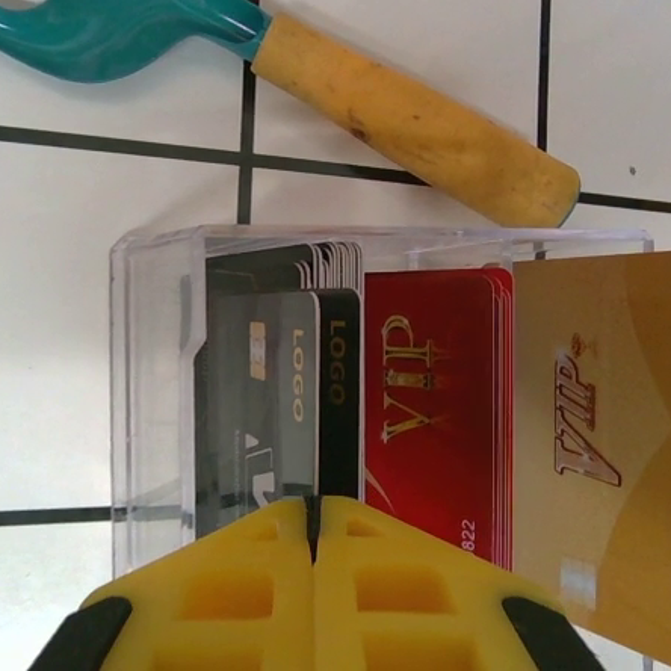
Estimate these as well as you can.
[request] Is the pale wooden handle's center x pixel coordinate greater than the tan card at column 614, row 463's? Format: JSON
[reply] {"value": "no"}
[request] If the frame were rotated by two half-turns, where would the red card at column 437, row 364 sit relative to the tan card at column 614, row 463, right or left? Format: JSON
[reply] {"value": "left"}
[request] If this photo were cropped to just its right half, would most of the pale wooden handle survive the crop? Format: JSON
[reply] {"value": "yes"}
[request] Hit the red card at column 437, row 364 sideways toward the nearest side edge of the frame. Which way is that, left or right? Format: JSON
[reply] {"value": "right"}
